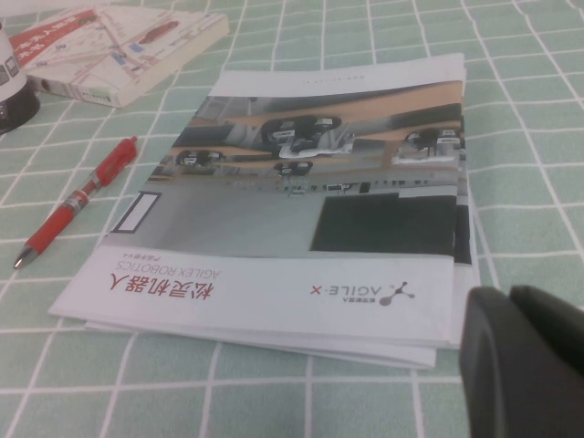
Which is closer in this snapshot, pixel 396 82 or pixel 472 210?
pixel 472 210

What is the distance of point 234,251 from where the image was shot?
0.315 m

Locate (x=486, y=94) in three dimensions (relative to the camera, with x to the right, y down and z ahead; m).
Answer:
(0.157, -0.102, 0.432)

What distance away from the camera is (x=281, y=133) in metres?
0.408

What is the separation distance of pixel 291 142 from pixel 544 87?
0.199 m

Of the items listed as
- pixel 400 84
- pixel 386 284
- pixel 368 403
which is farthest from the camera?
pixel 400 84

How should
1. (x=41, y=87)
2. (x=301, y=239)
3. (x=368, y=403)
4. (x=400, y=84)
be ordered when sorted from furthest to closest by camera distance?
(x=41, y=87) → (x=400, y=84) → (x=301, y=239) → (x=368, y=403)

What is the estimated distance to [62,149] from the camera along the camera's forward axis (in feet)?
1.500

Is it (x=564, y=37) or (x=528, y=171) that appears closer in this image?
(x=528, y=171)

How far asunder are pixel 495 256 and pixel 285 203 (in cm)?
12.6

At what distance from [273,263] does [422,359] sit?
3.75 inches

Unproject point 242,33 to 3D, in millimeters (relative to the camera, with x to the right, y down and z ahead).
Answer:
(-45, -206, 595)

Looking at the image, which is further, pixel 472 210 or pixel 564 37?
pixel 564 37

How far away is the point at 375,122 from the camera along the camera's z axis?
0.397 meters

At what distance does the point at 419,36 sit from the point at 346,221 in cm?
28.9

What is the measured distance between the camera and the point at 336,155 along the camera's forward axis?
37.6 centimetres

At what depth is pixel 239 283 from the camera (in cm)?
29.7

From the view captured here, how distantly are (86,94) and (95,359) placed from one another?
31.0cm

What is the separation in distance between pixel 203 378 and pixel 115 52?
407 millimetres

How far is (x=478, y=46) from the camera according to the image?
1.618 ft

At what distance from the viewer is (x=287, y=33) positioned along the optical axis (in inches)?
22.76

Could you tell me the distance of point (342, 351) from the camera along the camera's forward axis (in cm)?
26.2

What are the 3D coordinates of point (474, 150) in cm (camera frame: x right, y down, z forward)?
(13.0, -5.1, 37.8)
